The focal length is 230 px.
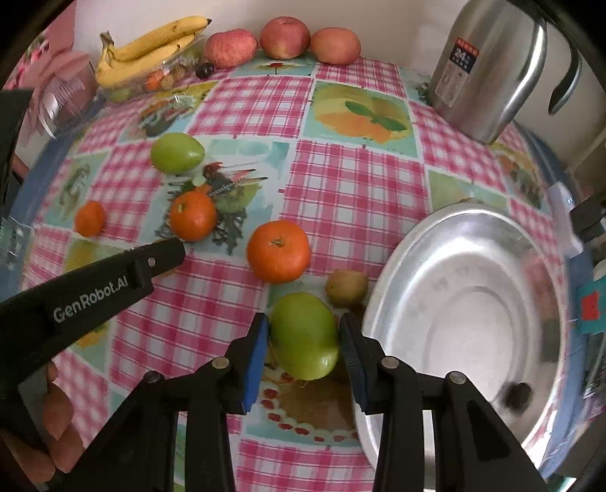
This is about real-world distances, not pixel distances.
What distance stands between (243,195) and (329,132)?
0.337 feet

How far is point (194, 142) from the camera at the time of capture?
0.535 feet

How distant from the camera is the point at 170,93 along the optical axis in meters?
0.230

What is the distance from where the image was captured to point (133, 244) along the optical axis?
163mm

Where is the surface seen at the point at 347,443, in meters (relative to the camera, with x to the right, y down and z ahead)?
(0.031, 0.127, 0.121)

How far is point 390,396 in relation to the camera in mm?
62

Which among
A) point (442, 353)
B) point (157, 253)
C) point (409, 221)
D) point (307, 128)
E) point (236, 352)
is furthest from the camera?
point (307, 128)

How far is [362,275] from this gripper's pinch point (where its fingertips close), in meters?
0.046

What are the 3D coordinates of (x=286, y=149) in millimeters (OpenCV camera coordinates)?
(-14, -98, 189)

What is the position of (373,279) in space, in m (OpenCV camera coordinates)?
(0.050, 0.013, 0.156)

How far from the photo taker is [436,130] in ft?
0.673

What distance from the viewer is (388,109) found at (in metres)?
0.210

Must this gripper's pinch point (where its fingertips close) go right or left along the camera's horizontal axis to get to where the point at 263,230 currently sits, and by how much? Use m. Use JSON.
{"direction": "left", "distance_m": 0.024}

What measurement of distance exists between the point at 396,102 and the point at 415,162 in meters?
0.105

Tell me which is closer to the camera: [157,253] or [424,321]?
[157,253]

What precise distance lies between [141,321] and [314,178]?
7.05 inches

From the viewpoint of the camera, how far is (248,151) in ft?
0.620

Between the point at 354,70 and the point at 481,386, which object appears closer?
the point at 481,386

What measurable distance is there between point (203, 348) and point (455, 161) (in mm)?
288

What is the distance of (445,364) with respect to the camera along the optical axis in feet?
0.448

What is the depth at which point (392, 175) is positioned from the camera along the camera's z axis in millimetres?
183

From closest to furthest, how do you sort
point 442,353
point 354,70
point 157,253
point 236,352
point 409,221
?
point 236,352 < point 157,253 < point 442,353 < point 409,221 < point 354,70

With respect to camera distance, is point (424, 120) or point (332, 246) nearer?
point (332, 246)

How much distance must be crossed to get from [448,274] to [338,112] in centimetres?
18.8

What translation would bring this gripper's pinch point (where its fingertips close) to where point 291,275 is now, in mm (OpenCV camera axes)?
(-8, -28, 5)

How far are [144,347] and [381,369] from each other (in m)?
0.164

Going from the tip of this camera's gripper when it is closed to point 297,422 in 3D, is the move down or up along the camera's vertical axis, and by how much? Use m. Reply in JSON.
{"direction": "down", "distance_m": 0.071}
